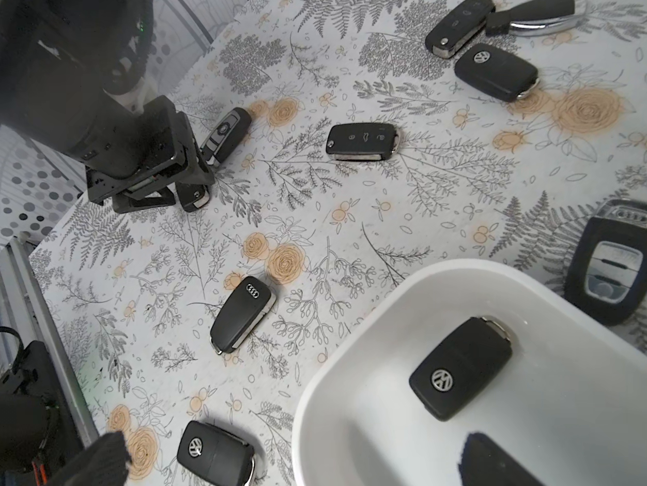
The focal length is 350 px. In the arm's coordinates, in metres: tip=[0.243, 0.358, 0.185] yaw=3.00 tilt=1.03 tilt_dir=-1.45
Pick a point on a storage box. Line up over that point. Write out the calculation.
Storage box: pixel (633, 427)
Going straight down, the gripper lands at: (393, 460)
Error right in the image ≈ 0.129 m
Error up in the image ≈ 0.014 m
Image right, in the arm's axes = (cos(yaw), sin(yaw)) = (cos(3.00), sin(3.00)) = (-0.990, 0.141)
Image up, in the arm's axes = (-sin(yaw), cos(yaw)) = (-0.141, -0.990)
Move = error right * image right + error up * image up = 0.129 * (-0.990, 0.141) + 0.014 * (-0.141, -0.990) = (-0.130, 0.004) m
Goal = tip + move = (0.243, 0.358) + (-0.130, 0.004) = (0.113, 0.362) m
Length of the move = sqrt((-0.130)^2 + 0.004^2) = 0.130 m
Lined up before the move (within 0.02 m)? 0.130 >= 0.02, so no
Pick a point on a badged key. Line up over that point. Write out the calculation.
Badged key: pixel (461, 368)
Going straight down, the gripper lands at: (393, 460)
Error right in the image ≈ 0.051 m
Error up in the image ≈ 0.047 m
Image right, in the arm's axes = (cos(yaw), sin(yaw)) = (cos(3.00), sin(3.00)) = (-0.990, 0.141)
Image up, in the arm's axes = (-sin(yaw), cos(yaw)) = (-0.141, -0.990)
Move = error right * image right + error up * image up = 0.051 * (-0.990, 0.141) + 0.047 * (-0.141, -0.990) = (-0.057, -0.039) m
Goal = tip + move = (0.243, 0.358) + (-0.057, -0.039) = (0.186, 0.319) m
Length of the move = sqrt((-0.057)^2 + (-0.039)^2) = 0.069 m
Lined up before the move (within 0.02 m)? 0.069 >= 0.02, so no
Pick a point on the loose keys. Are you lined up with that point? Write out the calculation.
Loose keys: pixel (362, 142)
Going straight down, the gripper lands at: (393, 460)
Error right in the image ≈ 0.007 m (measured parallel to the ground, though from here the point appears left of the landing spot)
Error up in the image ≈ 0.239 m
Image right, in the arm's axes = (cos(yaw), sin(yaw)) = (cos(3.00), sin(3.00)) = (-0.990, 0.141)
Image up, in the arm's axes = (-sin(yaw), cos(yaw)) = (-0.141, -0.990)
Move = error right * image right + error up * image up = 0.007 * (-0.990, 0.141) + 0.239 * (-0.141, -0.990) = (-0.041, -0.236) m
Goal = tip + move = (0.243, 0.358) + (-0.041, -0.236) = (0.202, 0.122) m
Length of the move = sqrt((-0.041)^2 + (-0.236)^2) = 0.240 m
Lined up (within 0.02 m)? 0.240 >= 0.02, so no
